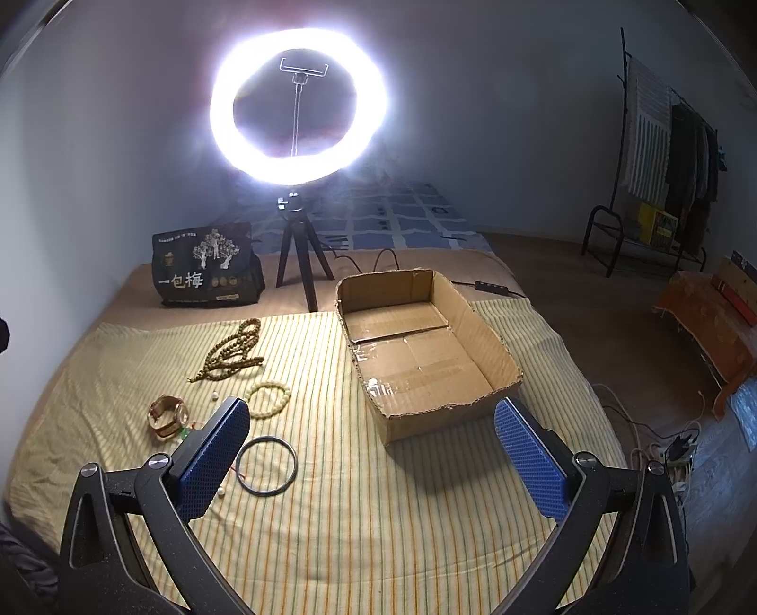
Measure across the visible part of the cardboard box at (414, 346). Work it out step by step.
Physical size ~ 18.2 cm
Edges: (356, 366), (485, 324)
Size in pixels = sqrt((485 - 356)**2 + (366 - 324)**2) = 136 px
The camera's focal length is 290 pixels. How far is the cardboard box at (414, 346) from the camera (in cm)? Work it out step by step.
Distance from the camera = focal length * physical size / size in pixels = 290 * 18.2 / 136 = 38.8 cm
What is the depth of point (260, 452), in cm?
27.7
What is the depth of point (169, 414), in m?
0.30
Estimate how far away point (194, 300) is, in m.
0.49
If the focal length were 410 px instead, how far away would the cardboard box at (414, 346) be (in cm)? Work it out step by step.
Distance from the camera = focal length * physical size / size in pixels = 410 * 18.2 / 136 = 54.9 cm
